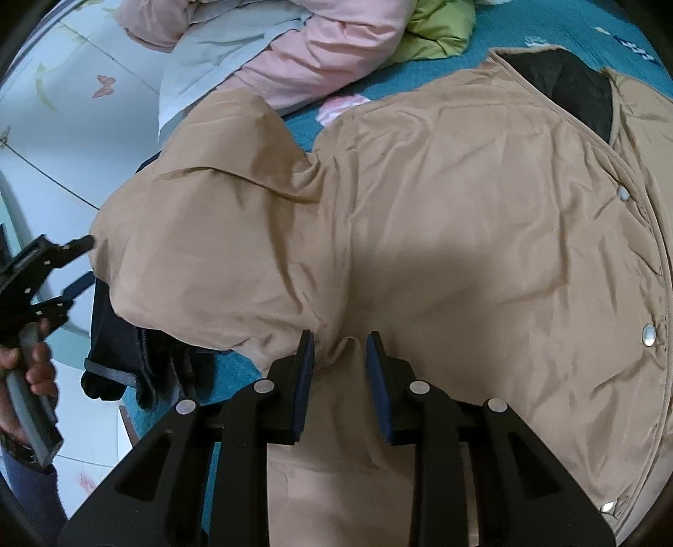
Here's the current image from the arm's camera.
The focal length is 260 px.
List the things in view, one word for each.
jacket, gripper, hand, fabric, buttons, tiles
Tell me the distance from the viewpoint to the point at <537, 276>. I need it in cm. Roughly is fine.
9 cm, roughly.
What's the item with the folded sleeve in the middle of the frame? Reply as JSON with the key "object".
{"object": "tan jacket"}
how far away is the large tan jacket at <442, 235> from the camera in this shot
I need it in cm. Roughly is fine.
Depth: 12 cm.
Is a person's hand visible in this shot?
Yes, there's a hand holding a gripper handle.
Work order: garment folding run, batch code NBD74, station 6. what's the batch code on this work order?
Batch code NBD74
